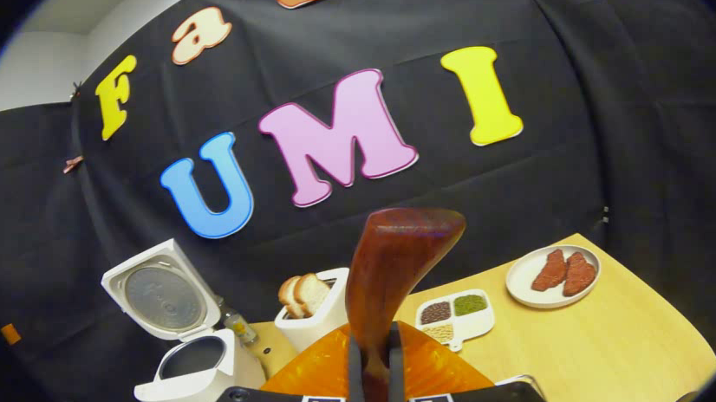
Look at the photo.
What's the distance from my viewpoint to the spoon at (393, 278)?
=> 9.1 cm
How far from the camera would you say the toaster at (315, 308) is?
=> 48.0 cm
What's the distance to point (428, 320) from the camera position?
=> 51.5 cm
